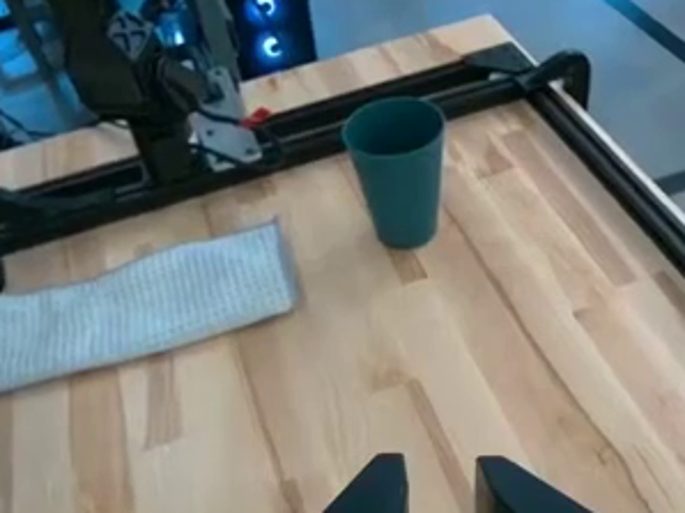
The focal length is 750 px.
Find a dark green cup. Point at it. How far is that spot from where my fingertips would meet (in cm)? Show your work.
Where the fingertips would meet: pixel (460, 485), depth ≈ 10.9 cm
Dark green cup: pixel (398, 127), depth ≈ 61.5 cm
Forward = object depth - fingertip depth = 61.5 - 10.9 = 50.6 cm
Right of the fingertips ≈ -0.1 cm
Down from the fingertips ≈ -20.7 cm
Distance = sqrt(forward^2 + right^2 + down^2) = sqrt(50.6^2 + (-0.1)^2 + (-20.7)^2) = 54.7 cm
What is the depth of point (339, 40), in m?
2.65
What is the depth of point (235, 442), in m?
0.55
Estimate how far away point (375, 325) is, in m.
0.60
